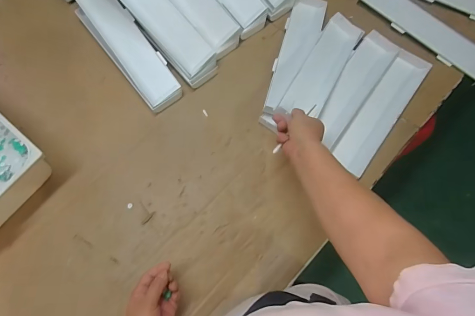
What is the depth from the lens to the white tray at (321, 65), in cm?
66.3
